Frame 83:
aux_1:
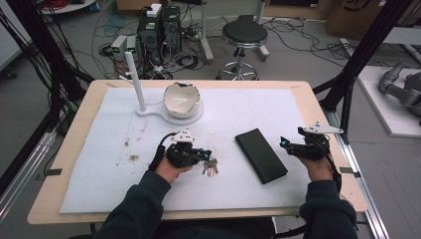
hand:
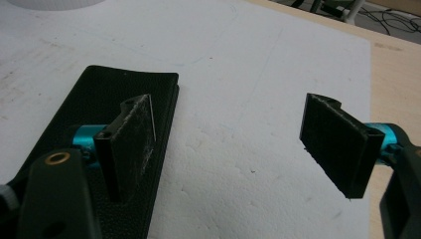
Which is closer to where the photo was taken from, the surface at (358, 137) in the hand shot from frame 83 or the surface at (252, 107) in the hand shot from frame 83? surface at (358, 137) in the hand shot from frame 83
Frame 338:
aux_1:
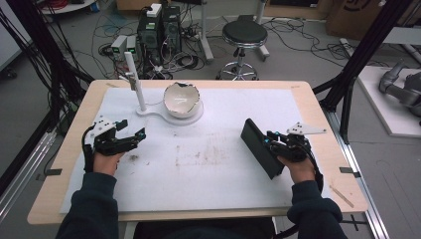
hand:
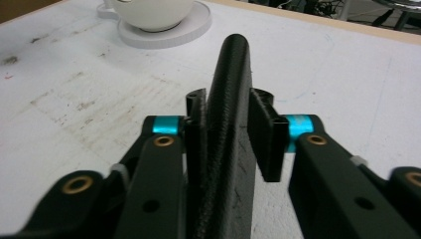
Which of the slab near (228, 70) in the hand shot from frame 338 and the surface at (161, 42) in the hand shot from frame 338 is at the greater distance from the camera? surface at (161, 42) in the hand shot from frame 338
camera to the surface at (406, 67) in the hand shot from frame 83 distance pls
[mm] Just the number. 282
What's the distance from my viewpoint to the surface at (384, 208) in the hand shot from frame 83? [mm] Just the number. 72
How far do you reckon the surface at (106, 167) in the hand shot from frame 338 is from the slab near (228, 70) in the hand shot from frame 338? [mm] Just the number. 145
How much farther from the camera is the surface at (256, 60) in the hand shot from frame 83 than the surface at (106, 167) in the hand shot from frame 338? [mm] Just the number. 60
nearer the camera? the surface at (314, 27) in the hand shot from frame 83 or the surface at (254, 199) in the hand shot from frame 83 surface at (254, 199) in the hand shot from frame 83
